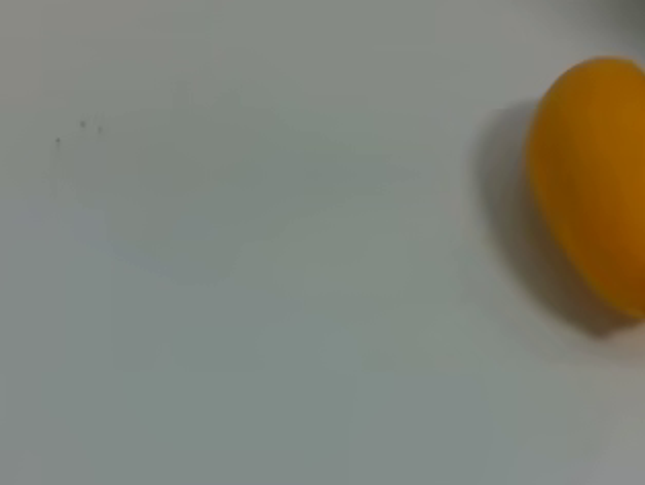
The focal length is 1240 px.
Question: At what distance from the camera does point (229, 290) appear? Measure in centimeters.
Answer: 47.1 cm

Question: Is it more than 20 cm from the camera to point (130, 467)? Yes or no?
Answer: Yes

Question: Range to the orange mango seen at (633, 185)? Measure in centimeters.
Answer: 44.0 cm

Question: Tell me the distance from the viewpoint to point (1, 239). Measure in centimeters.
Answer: 48.6 cm

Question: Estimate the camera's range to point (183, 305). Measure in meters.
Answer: 0.467 m

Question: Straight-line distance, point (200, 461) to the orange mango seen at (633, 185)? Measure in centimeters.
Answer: 17.8 cm

